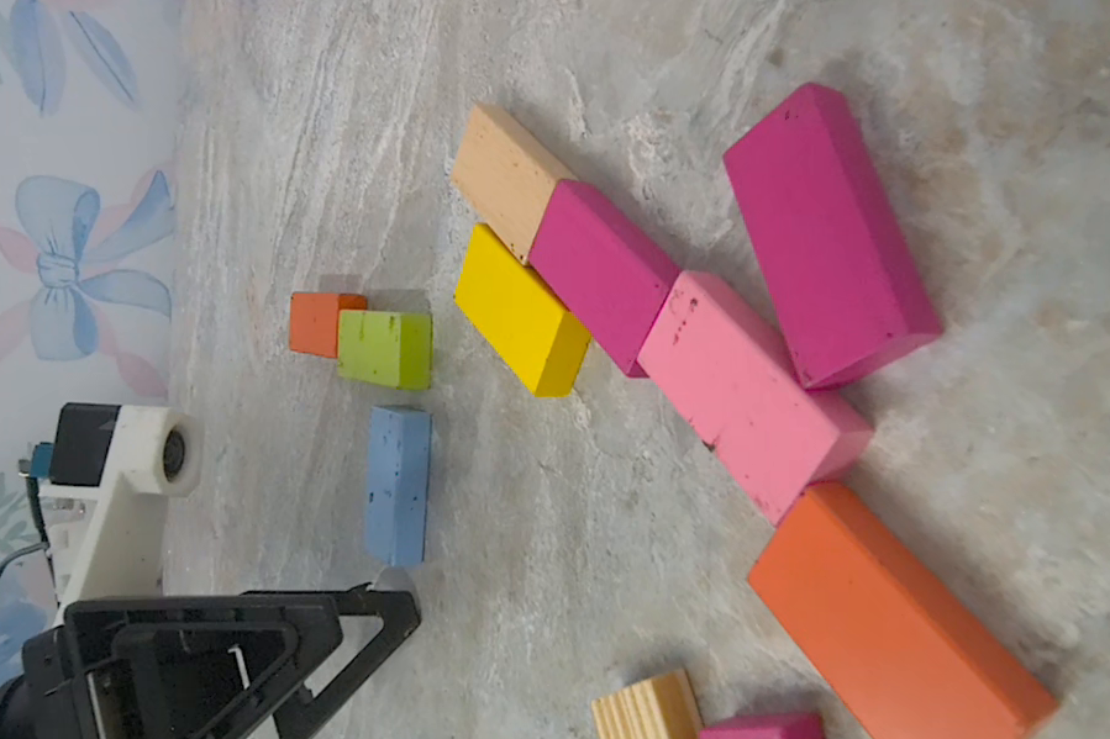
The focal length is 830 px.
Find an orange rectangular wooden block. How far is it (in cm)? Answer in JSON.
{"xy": [945, 698], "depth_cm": 16.4}
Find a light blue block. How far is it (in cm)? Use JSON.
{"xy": [401, 427], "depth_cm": 34.4}
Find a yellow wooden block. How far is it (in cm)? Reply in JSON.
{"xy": [541, 339], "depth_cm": 27.3}
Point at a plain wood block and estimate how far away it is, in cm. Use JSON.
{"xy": [648, 724], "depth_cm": 23.0}
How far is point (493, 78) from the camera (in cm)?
32.1
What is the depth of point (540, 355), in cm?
27.2
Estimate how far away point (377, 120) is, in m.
0.396
